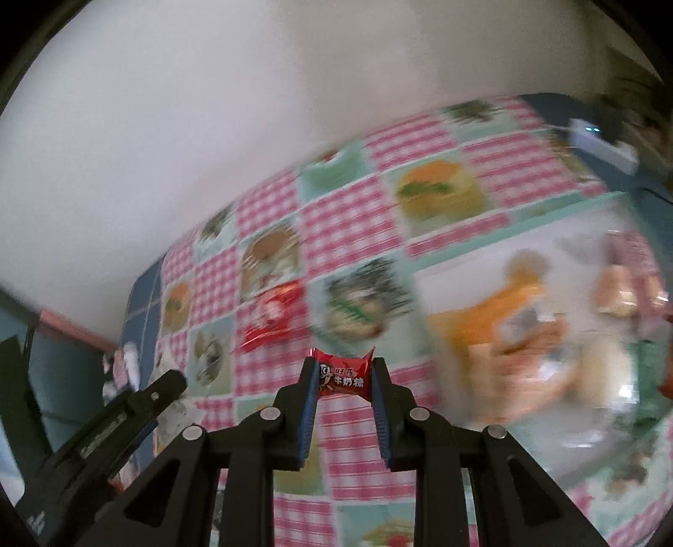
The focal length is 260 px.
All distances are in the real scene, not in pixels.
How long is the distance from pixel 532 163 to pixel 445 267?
0.687ft

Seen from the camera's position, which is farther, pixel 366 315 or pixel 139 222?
pixel 139 222

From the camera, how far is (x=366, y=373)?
0.112 meters

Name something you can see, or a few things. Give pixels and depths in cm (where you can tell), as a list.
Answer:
- small red milk candy (346, 374): 11.3 cm
- larger red snack bag (274, 319): 26.1 cm
- clear plastic container (542, 337)

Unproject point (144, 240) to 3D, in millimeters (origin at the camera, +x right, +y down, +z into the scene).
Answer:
(-521, -148, 529)

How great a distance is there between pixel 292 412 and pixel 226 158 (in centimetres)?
47.3

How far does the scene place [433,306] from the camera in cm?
23.0

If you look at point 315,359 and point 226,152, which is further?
point 226,152

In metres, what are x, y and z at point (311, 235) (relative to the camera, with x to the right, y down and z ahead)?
(-0.040, -0.082, 0.338)

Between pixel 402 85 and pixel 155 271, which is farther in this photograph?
pixel 155 271

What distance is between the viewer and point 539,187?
0.723ft

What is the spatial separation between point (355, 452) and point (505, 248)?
24.5 cm

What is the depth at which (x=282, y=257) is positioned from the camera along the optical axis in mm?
348

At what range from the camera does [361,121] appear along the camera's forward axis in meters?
0.361

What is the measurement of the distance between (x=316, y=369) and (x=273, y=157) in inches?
16.88

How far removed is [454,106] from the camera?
310mm

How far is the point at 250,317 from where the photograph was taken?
33.4 cm

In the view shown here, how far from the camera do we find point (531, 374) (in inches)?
5.15
